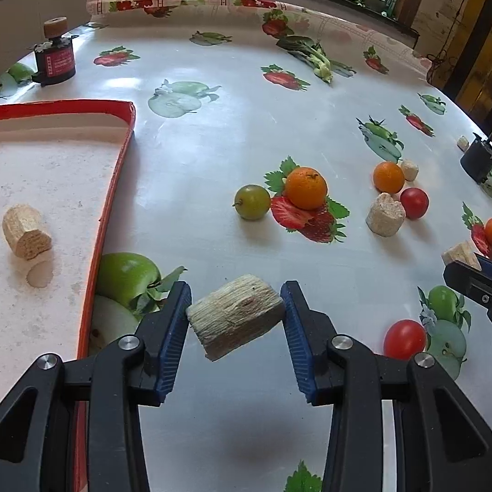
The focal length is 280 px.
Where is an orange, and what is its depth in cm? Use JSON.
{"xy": [305, 188], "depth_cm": 21.8}
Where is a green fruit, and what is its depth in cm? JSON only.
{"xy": [252, 202], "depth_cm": 20.6}
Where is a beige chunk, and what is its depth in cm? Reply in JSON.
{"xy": [27, 231], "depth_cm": 14.3}
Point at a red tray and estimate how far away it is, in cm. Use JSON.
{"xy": [72, 191], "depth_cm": 20.0}
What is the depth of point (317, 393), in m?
0.066
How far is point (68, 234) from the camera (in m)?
0.177
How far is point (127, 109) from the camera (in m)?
0.241
